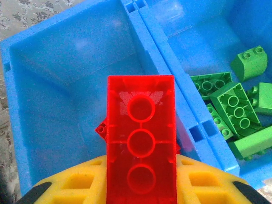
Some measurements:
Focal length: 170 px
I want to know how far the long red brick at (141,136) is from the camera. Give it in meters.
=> Depth: 0.067 m.
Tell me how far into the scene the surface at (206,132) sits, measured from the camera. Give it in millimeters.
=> 123 mm or so.
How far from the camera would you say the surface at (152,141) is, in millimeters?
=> The camera is 66 mm from the surface at (152,141).
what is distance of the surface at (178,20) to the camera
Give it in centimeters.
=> That's 24.1 cm.
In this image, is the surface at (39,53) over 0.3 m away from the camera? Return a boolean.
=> false
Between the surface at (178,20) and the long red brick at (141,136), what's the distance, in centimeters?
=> It's about 22.6 cm.
